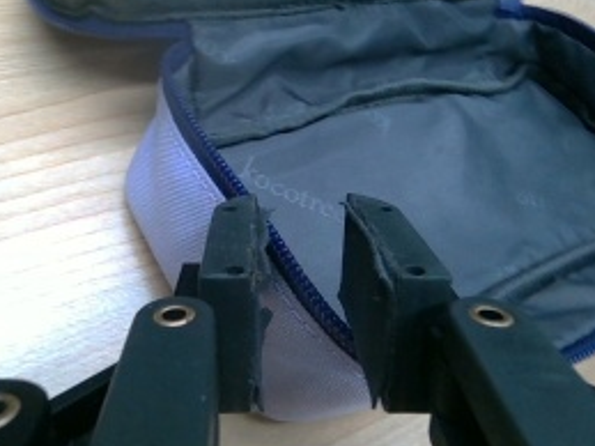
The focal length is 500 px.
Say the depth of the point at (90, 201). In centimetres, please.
About 14.6cm

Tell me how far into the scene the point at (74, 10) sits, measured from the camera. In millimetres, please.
About 157mm

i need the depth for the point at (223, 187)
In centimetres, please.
About 10.4cm

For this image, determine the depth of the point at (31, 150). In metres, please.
About 0.149m

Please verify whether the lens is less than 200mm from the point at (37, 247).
Yep

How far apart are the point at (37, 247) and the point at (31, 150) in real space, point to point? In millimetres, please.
About 36mm

